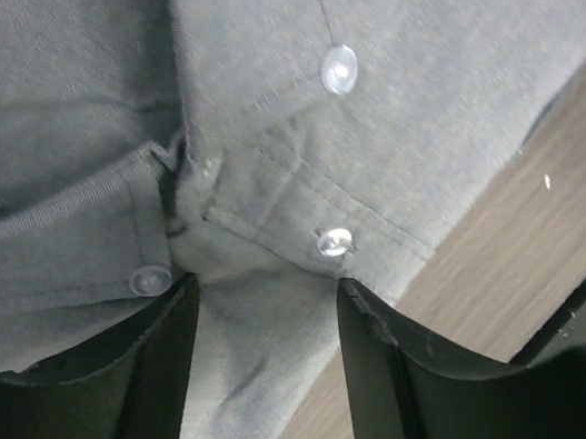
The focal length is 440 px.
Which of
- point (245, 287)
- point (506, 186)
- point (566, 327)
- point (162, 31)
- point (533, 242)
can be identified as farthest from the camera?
point (566, 327)

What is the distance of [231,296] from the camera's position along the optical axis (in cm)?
14.6

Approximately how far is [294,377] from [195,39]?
124 mm

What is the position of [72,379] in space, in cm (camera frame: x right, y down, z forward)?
(-3.2, 2.3, 6.2)

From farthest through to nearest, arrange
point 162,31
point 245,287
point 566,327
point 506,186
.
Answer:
point 566,327 → point 506,186 → point 245,287 → point 162,31

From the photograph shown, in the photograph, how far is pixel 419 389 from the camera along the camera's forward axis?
6.9cm

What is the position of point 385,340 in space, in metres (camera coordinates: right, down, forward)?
(0.019, 0.025, 0.090)

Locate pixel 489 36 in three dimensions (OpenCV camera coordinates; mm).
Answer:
(59, -55, 132)

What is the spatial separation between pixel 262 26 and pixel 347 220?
63 mm

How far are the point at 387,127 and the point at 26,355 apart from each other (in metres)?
0.13

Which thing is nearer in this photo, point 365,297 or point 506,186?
point 365,297

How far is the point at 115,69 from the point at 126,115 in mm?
11

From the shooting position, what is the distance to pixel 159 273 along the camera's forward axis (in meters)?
0.13

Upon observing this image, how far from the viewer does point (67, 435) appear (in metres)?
0.05

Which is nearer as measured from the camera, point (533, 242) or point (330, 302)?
point (330, 302)

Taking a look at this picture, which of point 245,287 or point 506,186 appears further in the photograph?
point 506,186

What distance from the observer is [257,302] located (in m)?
0.15

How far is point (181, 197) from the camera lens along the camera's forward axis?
0.12m

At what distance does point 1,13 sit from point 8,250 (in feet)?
0.18

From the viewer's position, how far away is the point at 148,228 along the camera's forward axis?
0.12m

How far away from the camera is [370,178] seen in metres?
0.14

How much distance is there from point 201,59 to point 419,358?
0.08 meters

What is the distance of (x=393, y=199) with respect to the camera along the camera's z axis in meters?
0.14
